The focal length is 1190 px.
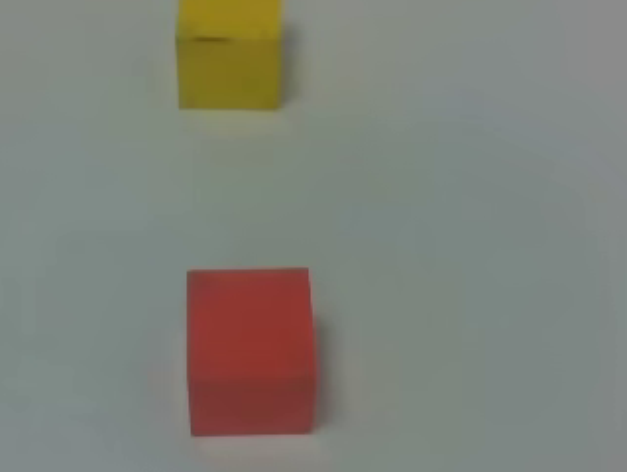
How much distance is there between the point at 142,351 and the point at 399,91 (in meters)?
0.161

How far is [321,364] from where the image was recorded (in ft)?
1.346

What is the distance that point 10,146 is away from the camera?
464 millimetres

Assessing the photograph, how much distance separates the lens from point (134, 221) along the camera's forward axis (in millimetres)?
444

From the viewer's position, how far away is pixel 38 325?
412 millimetres

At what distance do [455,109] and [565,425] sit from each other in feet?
0.480

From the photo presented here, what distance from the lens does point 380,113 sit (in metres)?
0.487

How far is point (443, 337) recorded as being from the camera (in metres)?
0.420

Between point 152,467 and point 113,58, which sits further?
point 113,58

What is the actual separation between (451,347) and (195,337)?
99 mm

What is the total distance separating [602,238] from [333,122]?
112 millimetres

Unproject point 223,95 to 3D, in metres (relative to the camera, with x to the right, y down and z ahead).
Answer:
(-0.036, -0.055, 0.474)

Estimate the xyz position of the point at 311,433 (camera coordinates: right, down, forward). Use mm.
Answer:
(-1, 65, 392)

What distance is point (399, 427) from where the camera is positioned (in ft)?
1.302

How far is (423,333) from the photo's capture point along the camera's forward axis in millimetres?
421

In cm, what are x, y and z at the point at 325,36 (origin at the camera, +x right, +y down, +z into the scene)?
(0.5, -8.4, 51.3)

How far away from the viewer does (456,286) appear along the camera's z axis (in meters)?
0.435

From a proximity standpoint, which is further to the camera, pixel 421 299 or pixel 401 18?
pixel 401 18

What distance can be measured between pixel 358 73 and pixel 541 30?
83 mm

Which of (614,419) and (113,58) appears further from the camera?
(113,58)

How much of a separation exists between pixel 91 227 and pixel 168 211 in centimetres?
2.9
